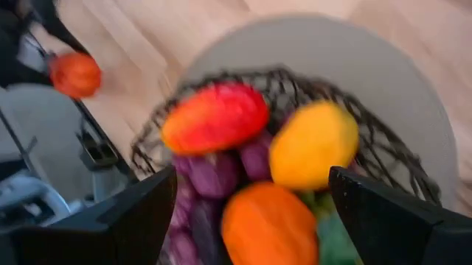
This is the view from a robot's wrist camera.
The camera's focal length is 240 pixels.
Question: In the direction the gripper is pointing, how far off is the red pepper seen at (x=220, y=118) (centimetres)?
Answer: 10.0 cm

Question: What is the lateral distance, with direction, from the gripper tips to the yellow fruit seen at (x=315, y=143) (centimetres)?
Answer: right 4.8 cm

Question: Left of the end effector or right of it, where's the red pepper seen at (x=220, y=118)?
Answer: left

